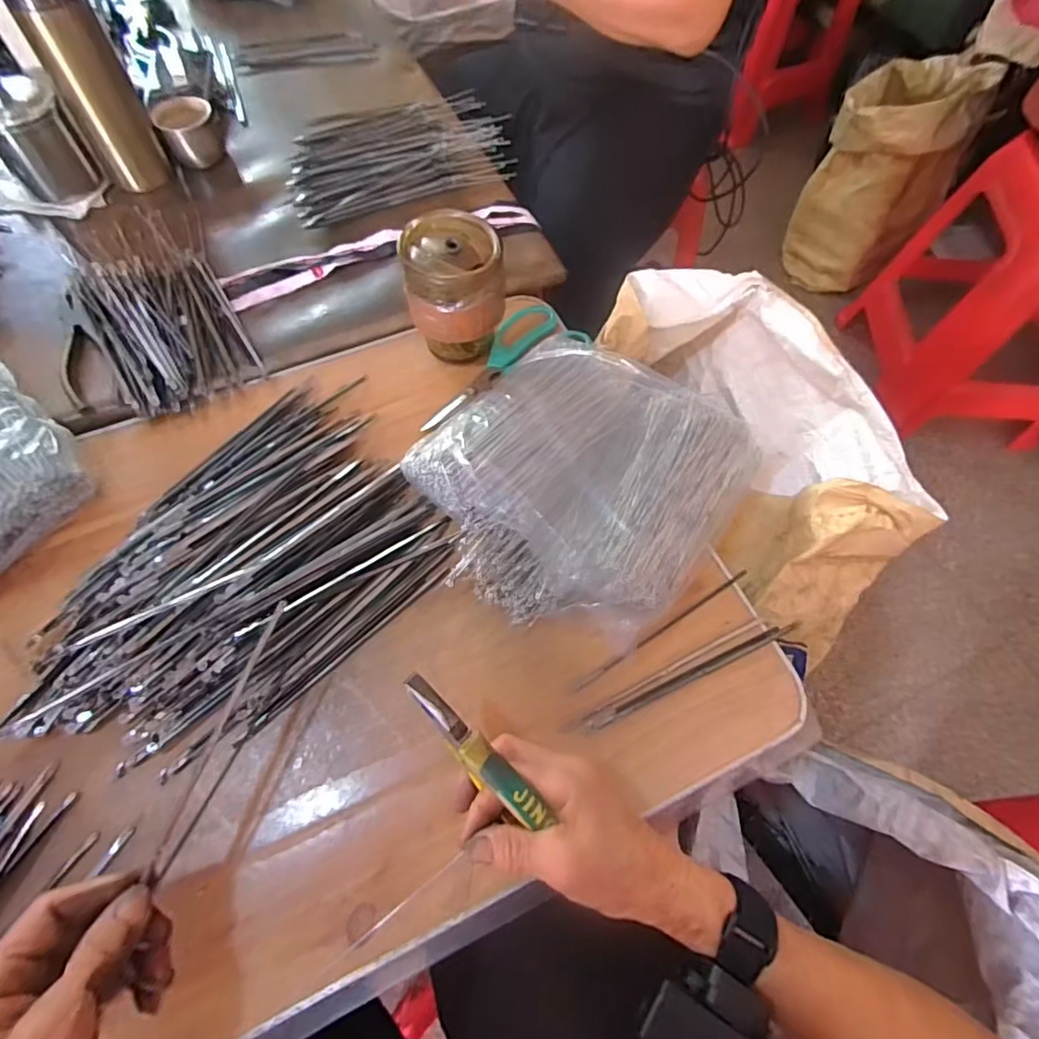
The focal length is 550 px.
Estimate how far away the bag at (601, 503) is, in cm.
44.0
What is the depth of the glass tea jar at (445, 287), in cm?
49.3
